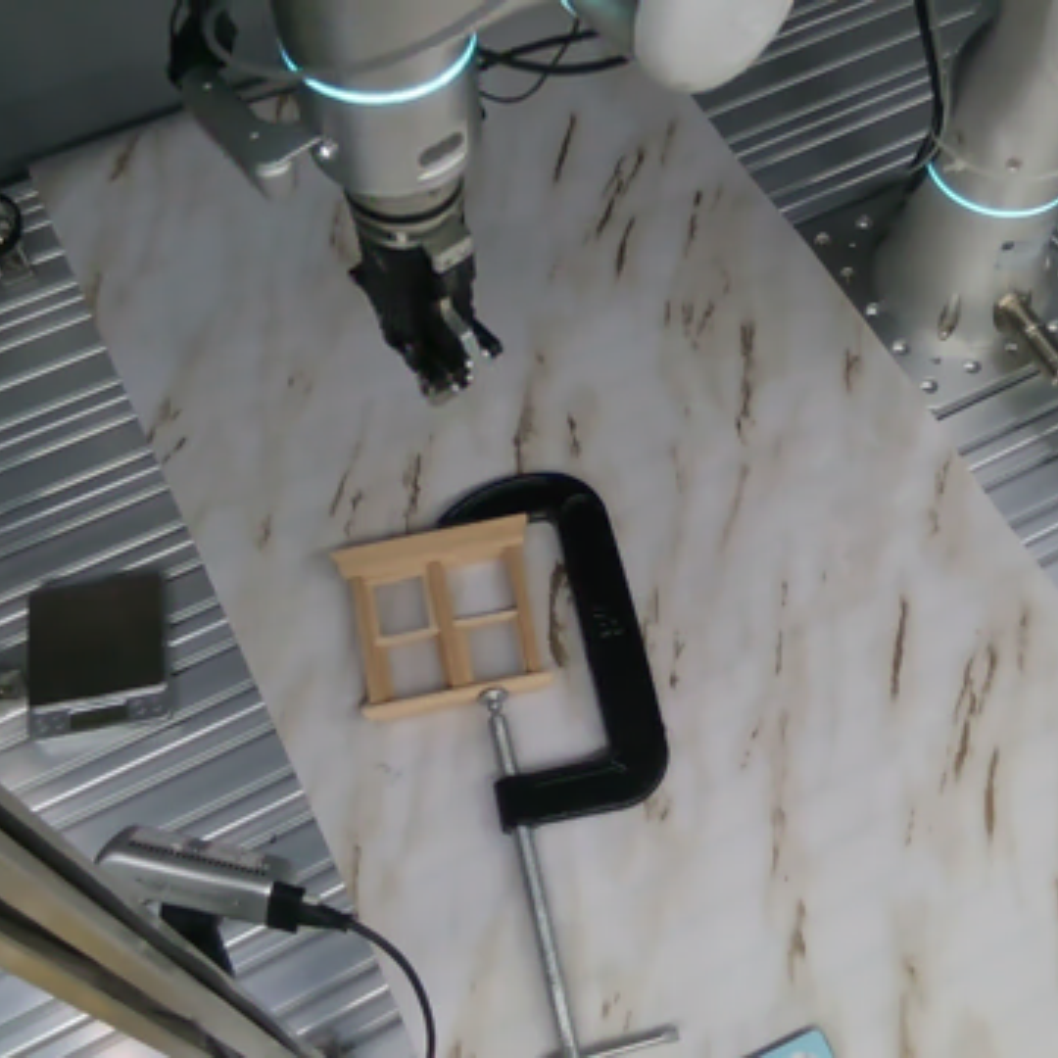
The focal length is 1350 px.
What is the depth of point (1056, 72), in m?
0.941
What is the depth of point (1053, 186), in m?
1.056
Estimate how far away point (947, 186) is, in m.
1.082
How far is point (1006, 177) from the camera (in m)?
1.040
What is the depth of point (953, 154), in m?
1.053
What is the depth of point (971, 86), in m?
1.001
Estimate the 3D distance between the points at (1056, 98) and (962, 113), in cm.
7.8
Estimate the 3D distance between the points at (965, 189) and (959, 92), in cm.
8.1
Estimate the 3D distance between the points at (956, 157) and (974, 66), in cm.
7.9
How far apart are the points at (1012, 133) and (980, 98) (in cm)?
3.5
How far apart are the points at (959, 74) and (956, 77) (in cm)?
0.5
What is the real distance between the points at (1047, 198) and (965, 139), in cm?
8.8
